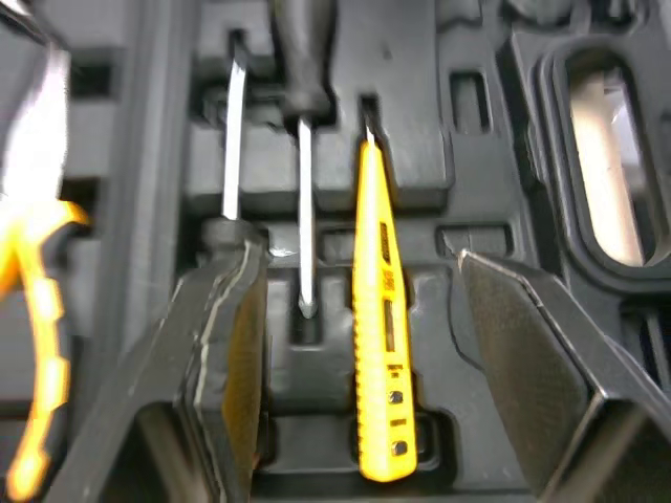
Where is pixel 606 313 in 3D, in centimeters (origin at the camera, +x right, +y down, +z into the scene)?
(8.5, 2.1, 12.5)

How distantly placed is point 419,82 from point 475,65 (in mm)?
30

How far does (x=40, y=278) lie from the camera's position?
0.137 metres

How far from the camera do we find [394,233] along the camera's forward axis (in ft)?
0.472

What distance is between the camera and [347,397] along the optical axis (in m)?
0.130

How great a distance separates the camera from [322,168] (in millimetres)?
150

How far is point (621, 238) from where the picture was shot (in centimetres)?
14.6

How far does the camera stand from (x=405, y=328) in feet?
0.436

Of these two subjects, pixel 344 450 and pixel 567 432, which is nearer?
pixel 567 432

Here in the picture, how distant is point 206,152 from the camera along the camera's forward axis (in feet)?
0.500

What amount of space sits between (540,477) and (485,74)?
0.482ft

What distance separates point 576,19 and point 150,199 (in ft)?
0.577

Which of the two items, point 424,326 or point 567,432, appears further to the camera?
point 424,326

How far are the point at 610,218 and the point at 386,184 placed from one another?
0.084m

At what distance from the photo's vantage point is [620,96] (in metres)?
0.152

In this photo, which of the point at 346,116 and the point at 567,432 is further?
the point at 346,116

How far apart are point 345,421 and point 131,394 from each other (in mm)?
90

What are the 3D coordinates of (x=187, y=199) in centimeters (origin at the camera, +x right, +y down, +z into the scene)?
(-5.3, -1.7, 14.8)

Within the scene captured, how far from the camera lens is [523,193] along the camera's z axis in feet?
0.492

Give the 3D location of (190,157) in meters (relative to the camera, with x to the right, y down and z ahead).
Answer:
(-0.054, -0.033, 0.152)

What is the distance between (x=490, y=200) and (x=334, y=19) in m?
0.095
